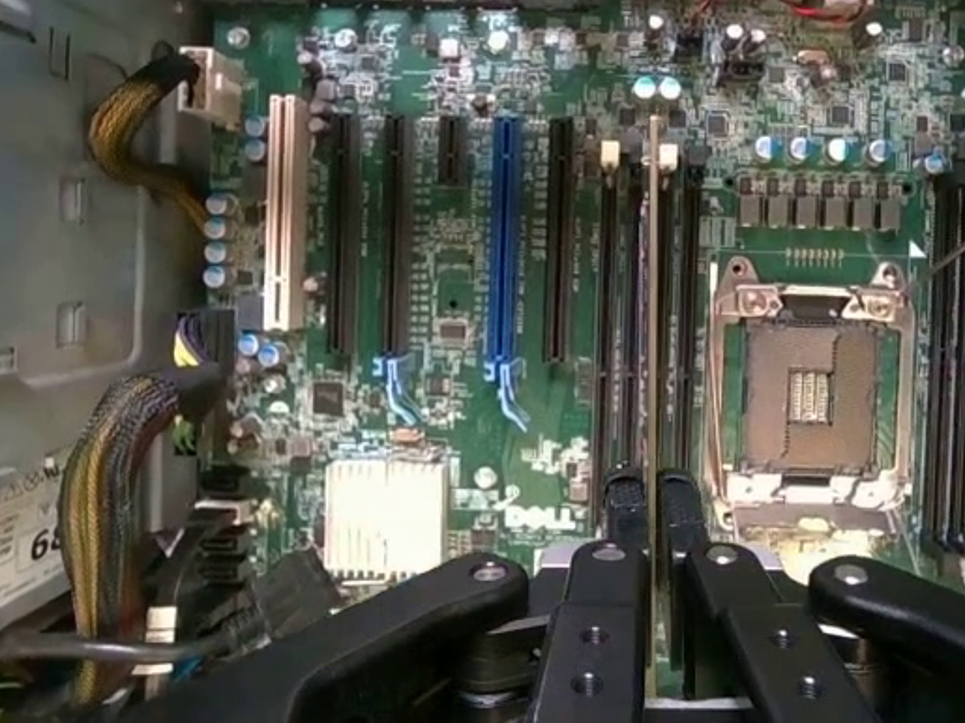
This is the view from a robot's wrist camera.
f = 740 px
[request] Can I get the width of the processor socket (inches)? Just the number.
[reply] 3.0
[request] From the camera, how far is the processor socket (inches)? Just the number.
[reply] 10.9
